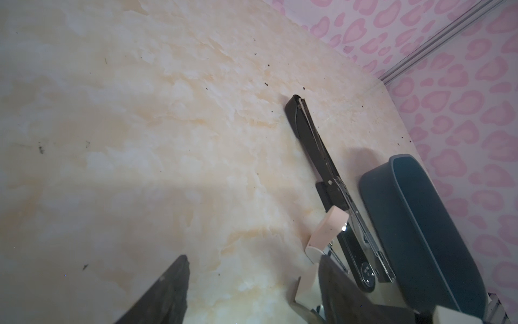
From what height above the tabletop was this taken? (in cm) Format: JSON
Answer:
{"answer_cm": 18.1}
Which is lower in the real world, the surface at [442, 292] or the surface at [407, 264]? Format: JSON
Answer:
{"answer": "surface at [407, 264]"}
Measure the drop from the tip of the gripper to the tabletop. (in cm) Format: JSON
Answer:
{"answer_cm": 8.8}
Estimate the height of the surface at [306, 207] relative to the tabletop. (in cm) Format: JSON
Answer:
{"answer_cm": 0.0}
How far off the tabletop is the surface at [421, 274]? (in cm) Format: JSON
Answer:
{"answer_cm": 4.3}
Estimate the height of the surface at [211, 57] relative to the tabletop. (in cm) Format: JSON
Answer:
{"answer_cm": 0.0}
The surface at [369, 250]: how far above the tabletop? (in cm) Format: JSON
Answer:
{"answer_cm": 2.8}
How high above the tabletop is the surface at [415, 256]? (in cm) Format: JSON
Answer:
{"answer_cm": 4.6}
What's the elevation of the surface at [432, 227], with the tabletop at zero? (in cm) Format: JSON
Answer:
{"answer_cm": 3.5}
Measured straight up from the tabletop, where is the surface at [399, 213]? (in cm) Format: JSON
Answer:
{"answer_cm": 5.1}
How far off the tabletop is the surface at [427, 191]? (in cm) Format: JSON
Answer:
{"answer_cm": 5.6}
